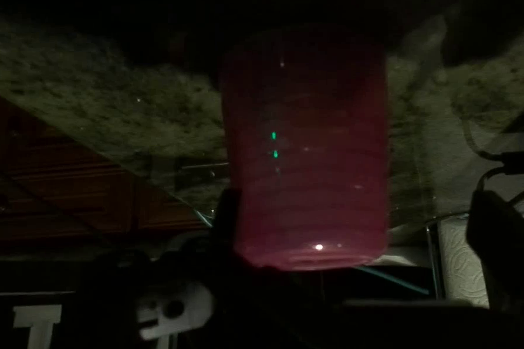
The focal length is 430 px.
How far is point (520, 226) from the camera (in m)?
0.13
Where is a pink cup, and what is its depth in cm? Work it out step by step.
Pixel: (303, 73)
Opposite edges: (228, 153), (386, 142)
Apparent size = sqrt((386 - 228)^2 + (153 - 142)^2) = 158 px
Physical size ≈ 6.2 cm
Depth = focal length * physical size / apparent size = 430 * 6.2 / 158 = 16.9 cm
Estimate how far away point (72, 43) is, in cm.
16.8
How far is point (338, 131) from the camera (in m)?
0.15
